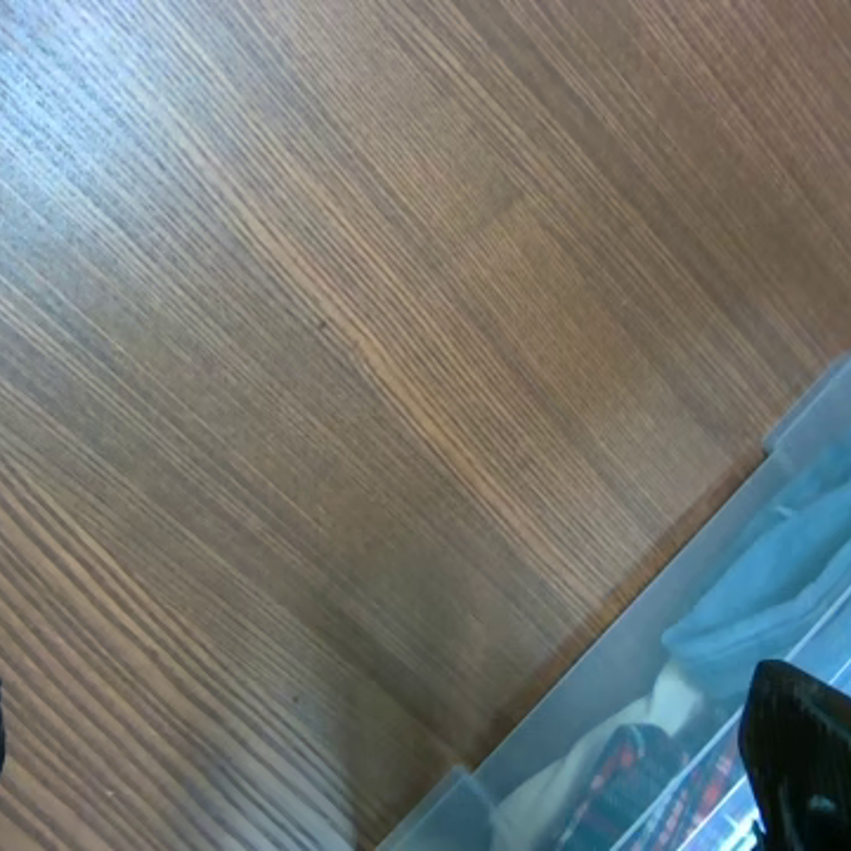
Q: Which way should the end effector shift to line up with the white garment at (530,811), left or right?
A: right
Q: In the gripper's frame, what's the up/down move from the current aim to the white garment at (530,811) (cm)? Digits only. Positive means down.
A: 21.2
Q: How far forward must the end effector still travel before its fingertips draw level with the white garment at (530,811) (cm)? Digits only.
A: 14.5
